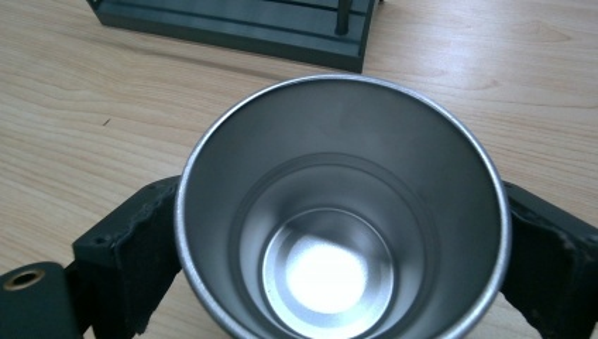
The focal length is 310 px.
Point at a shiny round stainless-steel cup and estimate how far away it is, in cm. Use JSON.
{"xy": [342, 218], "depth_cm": 12.3}
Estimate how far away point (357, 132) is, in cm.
9.3
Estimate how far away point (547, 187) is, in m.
0.160
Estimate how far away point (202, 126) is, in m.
0.197
